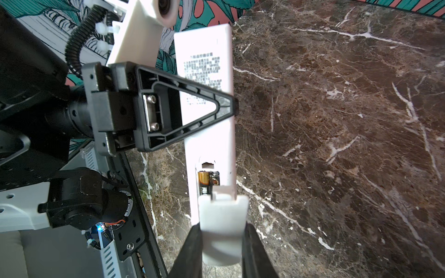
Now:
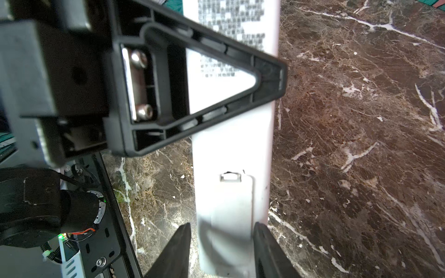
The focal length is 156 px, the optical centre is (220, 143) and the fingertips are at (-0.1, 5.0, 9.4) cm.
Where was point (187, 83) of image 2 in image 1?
[180, 109]
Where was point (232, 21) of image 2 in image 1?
[202, 73]
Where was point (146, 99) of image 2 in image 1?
[156, 119]
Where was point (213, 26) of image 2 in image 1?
[192, 76]
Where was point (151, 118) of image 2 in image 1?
[158, 130]
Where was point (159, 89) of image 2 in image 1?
[162, 114]
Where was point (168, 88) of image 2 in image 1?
[169, 112]
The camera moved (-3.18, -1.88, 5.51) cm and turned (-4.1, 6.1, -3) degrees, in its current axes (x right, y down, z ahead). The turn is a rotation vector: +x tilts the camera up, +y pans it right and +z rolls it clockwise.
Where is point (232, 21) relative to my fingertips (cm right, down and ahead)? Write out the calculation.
Same point in image 1: (202, 73)
Lens distortion: small
Without the rotation = (202, 73) rotated by (4.1, -6.1, 3) degrees = (188, 56)
Shift in x = 188 - 232 = -44 px
Pixels from centre = 188 - 220 = -32 px
Depth = (focal length * move right - pixels from centre * move ahead) / shift = (156 * (-3.18) - (-32) * 5.51) / (-44) = (-496.08 - (-176.32)) / (-44) = -319.76 / (-44) = 7.3 cm
Right of the camera ~ 0.5 cm
Down from the camera ~ -5.3 cm
From the fingertips = (right, down, depth) - fingertips = (0.5, -5.3, 7.3) - (-0.1, 5.0, 9.4) = (0.6, -10.3, -2.1) cm
Between the fingers? no
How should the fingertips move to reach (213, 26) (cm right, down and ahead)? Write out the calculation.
Same point in image 1: (192, 76)
Lens distortion: small
Without the rotation = (192, 76) rotated by (4.1, -6.1, 3) degrees = (177, 59)
Shift in x = 177 - 213 = -36 px
Pixels from centre = 177 - 220 = -43 px
Depth = (focal length * move right - pixels from centre * move ahead) / shift = (156 * (-3.18) - (-43) * 5.51) / (-36) = (-496.08 - (-236.93)) / (-36) = -259.15 / (-36) = 7.2 cm
Right of the camera ~ -0.3 cm
Down from the camera ~ -5.1 cm
From the fingertips = (right, down, depth) - fingertips = (-0.3, -5.1, 7.2) - (-0.1, 5.0, 9.4) = (-0.2, -10.1, -2.2) cm
Between the fingers? no
